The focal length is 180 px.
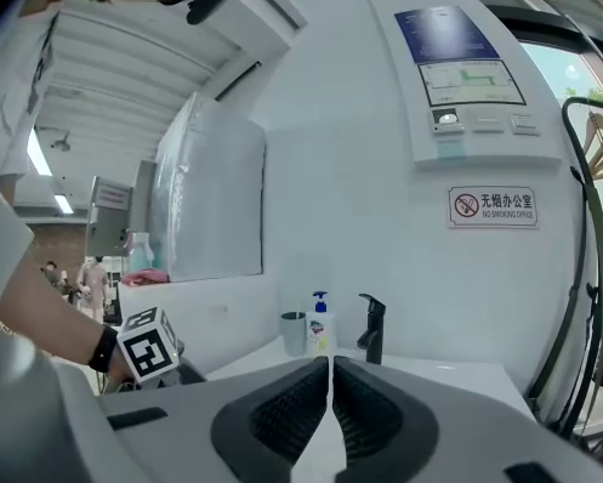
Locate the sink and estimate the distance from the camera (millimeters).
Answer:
(455, 375), 271 millimeters

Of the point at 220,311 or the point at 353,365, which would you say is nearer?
the point at 353,365

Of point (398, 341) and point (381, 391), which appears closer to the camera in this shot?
point (381, 391)

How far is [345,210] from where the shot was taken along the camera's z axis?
1.905ft

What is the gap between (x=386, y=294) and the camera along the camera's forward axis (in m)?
0.476

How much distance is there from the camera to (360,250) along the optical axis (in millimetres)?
538

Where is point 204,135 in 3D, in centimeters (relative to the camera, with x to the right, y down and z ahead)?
(-35.3, -38.1, 60.0)

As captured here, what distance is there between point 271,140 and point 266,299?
71.2 cm

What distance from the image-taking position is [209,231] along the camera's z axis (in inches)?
24.09

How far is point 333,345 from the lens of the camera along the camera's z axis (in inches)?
17.34

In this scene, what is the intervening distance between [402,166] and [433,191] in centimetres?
12.0

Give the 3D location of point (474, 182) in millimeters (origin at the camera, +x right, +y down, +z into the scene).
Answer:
(451, -175, 353)

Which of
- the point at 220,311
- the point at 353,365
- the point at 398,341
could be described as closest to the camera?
the point at 353,365

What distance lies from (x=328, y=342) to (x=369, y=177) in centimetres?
50.3

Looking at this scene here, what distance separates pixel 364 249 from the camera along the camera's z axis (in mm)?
531

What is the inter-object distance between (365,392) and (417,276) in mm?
466

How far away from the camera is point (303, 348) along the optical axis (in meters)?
0.486

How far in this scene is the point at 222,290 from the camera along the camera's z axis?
0.546m
